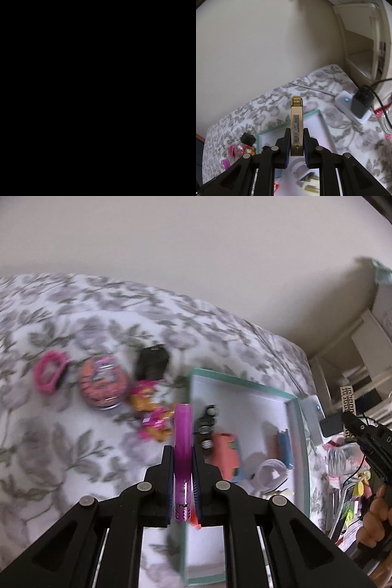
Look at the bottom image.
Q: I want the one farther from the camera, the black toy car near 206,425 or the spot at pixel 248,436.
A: The spot at pixel 248,436 is further.
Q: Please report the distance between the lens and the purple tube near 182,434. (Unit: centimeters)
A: It's 11.8 centimeters away.
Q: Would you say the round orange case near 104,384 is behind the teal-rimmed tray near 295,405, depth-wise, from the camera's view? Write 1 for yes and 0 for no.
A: 0
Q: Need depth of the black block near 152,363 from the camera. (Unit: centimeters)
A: Maybe 21.8 centimeters.
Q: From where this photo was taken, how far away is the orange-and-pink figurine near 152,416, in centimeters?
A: Close to 21.3 centimeters.
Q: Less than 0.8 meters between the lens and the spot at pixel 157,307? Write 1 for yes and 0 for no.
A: 1
